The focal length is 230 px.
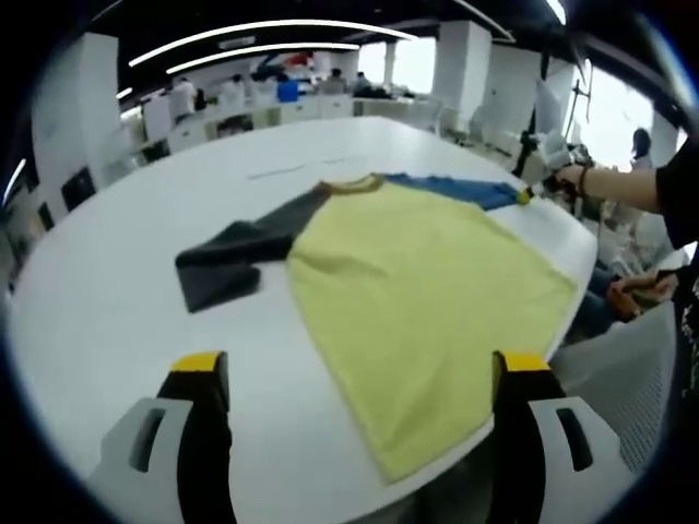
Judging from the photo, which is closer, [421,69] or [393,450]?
[393,450]

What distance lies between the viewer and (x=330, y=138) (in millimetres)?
700

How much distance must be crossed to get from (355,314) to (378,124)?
93.8 centimetres

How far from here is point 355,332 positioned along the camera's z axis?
20.9 cm

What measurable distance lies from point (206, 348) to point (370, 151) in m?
0.60

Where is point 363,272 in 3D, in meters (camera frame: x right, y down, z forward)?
(0.006, 0.017, 0.262)

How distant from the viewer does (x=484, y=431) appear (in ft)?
0.44

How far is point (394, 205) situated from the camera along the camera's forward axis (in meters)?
0.37

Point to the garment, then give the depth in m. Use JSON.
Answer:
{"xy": [421, 294], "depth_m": 0.244}

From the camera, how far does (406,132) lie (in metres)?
0.83

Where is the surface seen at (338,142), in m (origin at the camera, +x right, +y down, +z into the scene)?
(-0.062, -0.357, 0.661)

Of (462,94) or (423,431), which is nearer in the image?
(423,431)

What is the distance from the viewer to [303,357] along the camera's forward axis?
7.42 inches

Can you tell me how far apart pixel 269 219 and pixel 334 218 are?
0.10 meters

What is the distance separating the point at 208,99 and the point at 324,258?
17.842 feet

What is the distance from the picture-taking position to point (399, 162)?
548 mm

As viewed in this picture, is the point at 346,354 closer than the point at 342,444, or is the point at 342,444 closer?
the point at 342,444

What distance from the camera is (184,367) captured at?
0.235 ft
